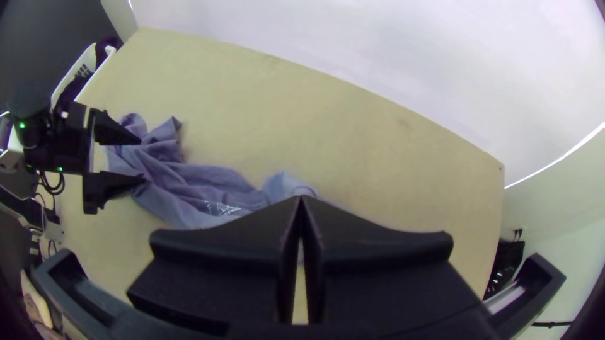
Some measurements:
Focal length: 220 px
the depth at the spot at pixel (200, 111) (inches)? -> ~15.2 inches.
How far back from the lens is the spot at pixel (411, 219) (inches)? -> ~12.3 inches.
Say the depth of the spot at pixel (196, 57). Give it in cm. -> ~45.6 centimetres.
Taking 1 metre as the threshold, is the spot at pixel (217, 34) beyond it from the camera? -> Nope.
